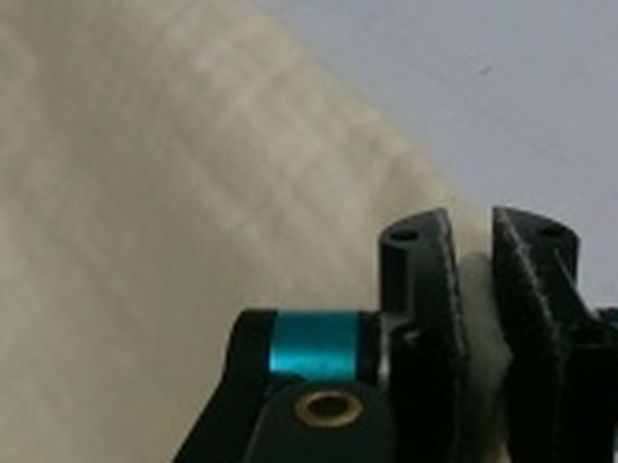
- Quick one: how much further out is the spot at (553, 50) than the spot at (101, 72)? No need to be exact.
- 7 centimetres
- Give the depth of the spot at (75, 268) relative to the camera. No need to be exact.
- 16 centimetres
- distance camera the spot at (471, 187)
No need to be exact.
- 19 centimetres
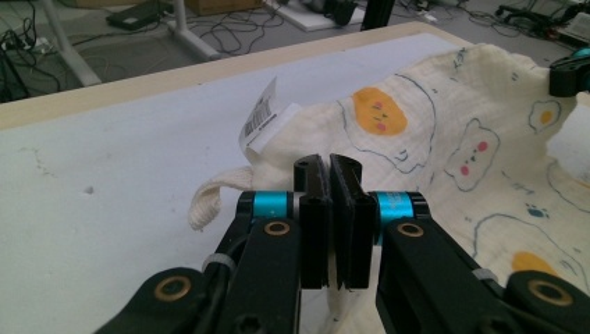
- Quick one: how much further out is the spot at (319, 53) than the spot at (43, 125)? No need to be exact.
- 15 centimetres
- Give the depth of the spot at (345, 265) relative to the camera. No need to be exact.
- 8 centimetres
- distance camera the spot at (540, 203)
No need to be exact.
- 24 centimetres
